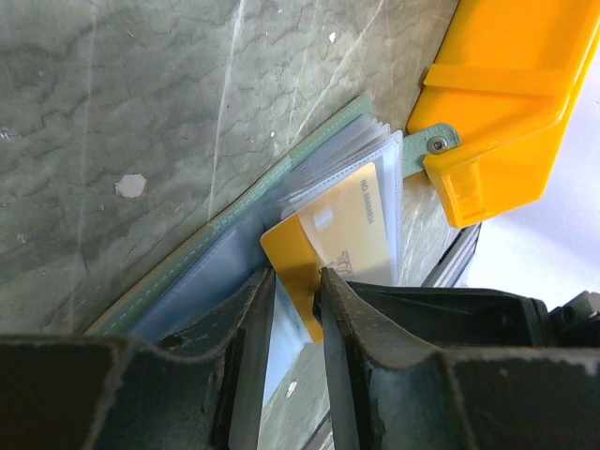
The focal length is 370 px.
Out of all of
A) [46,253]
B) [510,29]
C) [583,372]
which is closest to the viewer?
[583,372]

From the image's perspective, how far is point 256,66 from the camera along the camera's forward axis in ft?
0.385

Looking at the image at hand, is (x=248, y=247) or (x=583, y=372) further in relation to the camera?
(x=248, y=247)

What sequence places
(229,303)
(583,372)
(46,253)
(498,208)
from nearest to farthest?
(583,372)
(46,253)
(229,303)
(498,208)

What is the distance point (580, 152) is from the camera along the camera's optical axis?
464 millimetres

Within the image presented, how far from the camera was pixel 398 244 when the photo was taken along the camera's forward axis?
0.541 ft

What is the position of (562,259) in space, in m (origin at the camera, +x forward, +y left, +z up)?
(0.538, -0.389, -0.047)

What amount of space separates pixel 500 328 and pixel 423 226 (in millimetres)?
190

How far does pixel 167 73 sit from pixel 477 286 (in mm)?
673

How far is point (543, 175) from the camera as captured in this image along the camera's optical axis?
28.1 centimetres

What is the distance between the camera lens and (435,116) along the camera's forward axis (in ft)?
0.716

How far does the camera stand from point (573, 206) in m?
0.497

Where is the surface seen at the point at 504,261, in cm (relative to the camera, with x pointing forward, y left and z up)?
(59.7, -33.7, -5.5)

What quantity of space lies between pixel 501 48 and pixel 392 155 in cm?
13.2

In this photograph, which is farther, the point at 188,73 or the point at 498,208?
the point at 498,208

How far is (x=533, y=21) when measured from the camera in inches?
8.09

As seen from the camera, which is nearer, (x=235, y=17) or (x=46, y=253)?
(x=46, y=253)

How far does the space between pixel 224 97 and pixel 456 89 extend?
160 millimetres

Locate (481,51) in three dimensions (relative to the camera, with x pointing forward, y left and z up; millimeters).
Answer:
(216, -108, 105)

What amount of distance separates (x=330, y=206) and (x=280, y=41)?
60mm

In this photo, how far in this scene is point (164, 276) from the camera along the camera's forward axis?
0.370 ft

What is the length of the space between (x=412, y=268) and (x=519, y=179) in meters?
0.116

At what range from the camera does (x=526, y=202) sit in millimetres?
282
